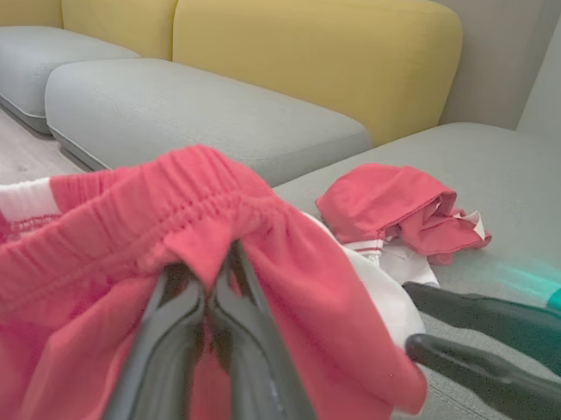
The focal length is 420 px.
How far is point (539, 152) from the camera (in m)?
1.02
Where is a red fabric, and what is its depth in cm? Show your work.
Pixel: (384, 202)
Opposite edges: (324, 194), (473, 226)
Apparent size = sqrt((473 - 324)^2 + (226 - 194)^2) = 152 px
True size ≈ 19.6 cm
Depth = focal length * true size / apparent size = 420 * 19.6 / 152 = 54.2 cm
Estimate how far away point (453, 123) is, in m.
1.35
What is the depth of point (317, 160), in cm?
104.8
